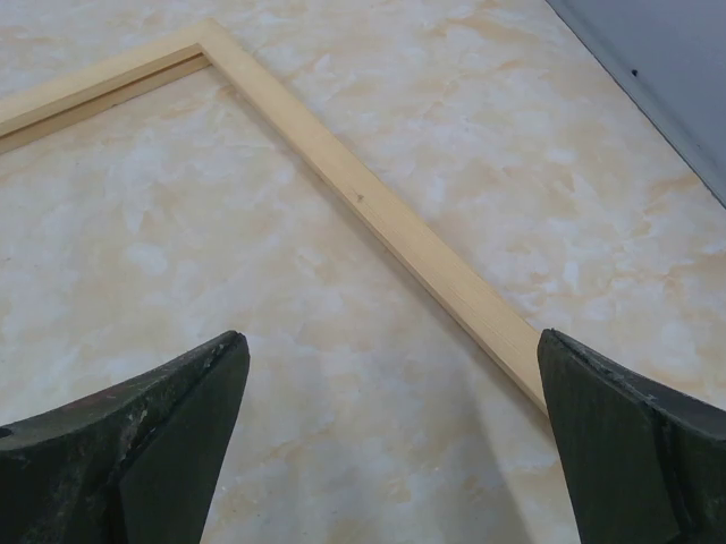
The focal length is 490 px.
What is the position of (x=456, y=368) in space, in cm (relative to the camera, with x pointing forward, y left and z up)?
(21.2, -4.1, -4.3)

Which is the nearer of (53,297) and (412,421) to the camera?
(412,421)

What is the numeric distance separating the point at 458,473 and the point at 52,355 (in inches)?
7.28

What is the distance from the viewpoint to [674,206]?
25.0 centimetres

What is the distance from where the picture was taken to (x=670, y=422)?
77 mm

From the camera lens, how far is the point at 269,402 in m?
0.211

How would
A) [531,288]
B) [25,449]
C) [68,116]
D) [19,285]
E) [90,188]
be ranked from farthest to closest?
[68,116] → [90,188] → [19,285] → [531,288] → [25,449]

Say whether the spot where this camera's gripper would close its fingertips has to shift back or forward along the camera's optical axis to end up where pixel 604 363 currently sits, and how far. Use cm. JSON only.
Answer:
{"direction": "back", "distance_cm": 3.7}

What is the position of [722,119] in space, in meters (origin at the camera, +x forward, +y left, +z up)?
(0.295, -0.232, 0.099)

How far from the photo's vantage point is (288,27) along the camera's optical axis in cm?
35.3

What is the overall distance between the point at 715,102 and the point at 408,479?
0.305 metres

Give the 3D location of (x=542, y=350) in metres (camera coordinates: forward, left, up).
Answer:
(0.146, -0.055, -0.024)

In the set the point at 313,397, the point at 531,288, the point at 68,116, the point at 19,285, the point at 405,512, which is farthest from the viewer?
the point at 68,116

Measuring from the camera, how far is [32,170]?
0.958 ft

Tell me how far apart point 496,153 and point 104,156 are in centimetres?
22.5

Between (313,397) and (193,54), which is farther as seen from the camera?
(193,54)

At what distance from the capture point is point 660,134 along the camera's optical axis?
27.9 centimetres

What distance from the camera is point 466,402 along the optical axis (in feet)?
0.668

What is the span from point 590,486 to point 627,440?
2.5 cm

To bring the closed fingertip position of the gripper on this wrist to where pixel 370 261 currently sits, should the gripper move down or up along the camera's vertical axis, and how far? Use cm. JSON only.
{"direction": "up", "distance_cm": 2.7}

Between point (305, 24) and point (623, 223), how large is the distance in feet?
0.843

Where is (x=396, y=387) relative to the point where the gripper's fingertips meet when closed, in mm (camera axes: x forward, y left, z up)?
(61, -5, -28)

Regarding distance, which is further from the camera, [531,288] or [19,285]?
[19,285]

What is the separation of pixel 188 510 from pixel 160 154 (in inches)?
9.04

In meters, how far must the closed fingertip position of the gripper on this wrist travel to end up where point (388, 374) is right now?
0.068

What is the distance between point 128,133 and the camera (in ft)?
0.994

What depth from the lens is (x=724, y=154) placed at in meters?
0.300
